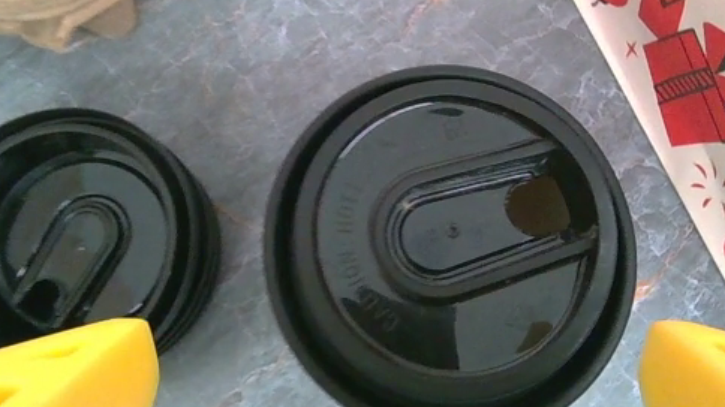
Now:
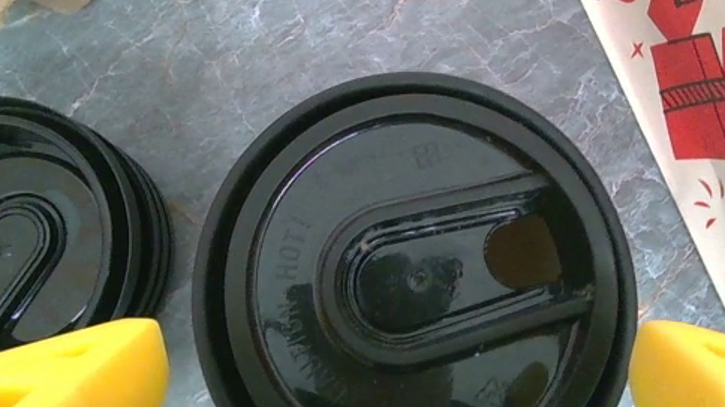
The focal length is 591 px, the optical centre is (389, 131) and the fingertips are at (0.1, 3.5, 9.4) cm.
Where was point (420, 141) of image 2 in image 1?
[448, 118]
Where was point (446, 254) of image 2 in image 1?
[474, 210]
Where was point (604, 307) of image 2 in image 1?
[607, 248]
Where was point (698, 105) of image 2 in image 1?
[688, 94]
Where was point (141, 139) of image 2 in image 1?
[184, 149]
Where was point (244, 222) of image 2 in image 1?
[307, 189]
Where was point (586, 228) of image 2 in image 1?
[589, 181]
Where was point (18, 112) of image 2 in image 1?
[88, 121]
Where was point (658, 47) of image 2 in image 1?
[649, 45]
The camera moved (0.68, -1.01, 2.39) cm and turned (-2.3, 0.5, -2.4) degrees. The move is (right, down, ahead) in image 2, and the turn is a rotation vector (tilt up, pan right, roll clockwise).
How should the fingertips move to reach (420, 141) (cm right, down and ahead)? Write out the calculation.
In image 1: (448, 118)
Lens distortion: small
Corrected for the turn = (448, 118) rotated by (2.3, -0.5, 2.4) degrees = (444, 97)
Shift in y = 97 - 141 = -44 px
Pixels from centre = 97 - 131 = -34 px
Depth = (focal length * move down - pixels from centre * move ahead) / shift = (591 * (-1.01) - (-34) * 2.39) / (-44) = (-596.91 - (-81.26)) / (-44) = -515.65 / (-44) = 11.7 cm
Right of the camera = (x - centre x) * depth / focal length = (420 - 389) * 11.7 / 591 = 0.6 cm
Down from the camera = (y - centre y) * depth / focal length = (141 - 131) * 11.7 / 591 = 0.2 cm
Offset = (right, down, depth) - fingertips = (0.6, 0.2, 11.7) - (0.1, 3.5, 9.4) = (0.5, -3.3, 2.3) cm
Between the fingers? no
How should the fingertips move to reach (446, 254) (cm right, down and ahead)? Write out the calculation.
In image 1: (474, 210)
Lens distortion: small
Corrected for the turn = (474, 210) rotated by (2.3, -0.5, 2.4) degrees = (465, 189)
Shift in y = 189 - 254 = -65 px
Pixels from centre = 189 - 131 = 58 px
Depth = (focal length * move down - pixels from centre * move ahead) / shift = (591 * (-1.01) - 58 * 2.39) / (-65) = (-596.91 - 138.62) / (-65) = -735.53 / (-65) = 11.3 cm
Right of the camera = (x - centre x) * depth / focal length = (446 - 389) * 11.3 / 591 = 1.1 cm
Down from the camera = (y - centre y) * depth / focal length = (254 - 131) * 11.3 / 591 = 2.4 cm
Offset = (right, down, depth) - fingertips = (1.1, 2.4, 11.3) - (0.1, 3.5, 9.4) = (1.0, -1.1, 1.9) cm
Between the fingers? no
